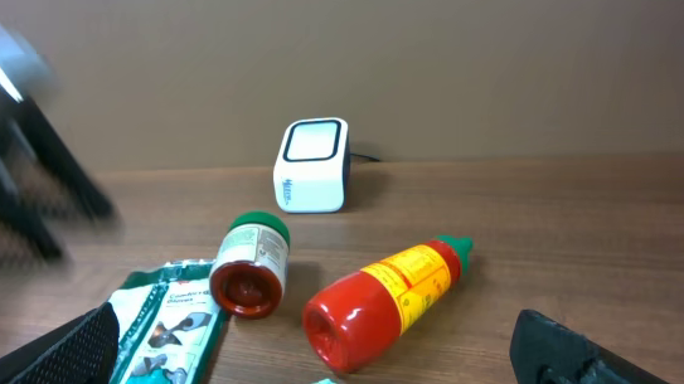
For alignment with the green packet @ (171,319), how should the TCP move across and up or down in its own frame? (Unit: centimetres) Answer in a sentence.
The gripper should go 12.7 centimetres to the left and 18.9 centimetres down.
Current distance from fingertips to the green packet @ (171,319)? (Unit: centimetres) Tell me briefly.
Around 30.4 centimetres, I'd say.
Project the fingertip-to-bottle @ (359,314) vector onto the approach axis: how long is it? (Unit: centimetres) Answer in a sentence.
The bottle @ (359,314) is 14.1 centimetres ahead.
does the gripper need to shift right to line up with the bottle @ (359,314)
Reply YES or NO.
YES
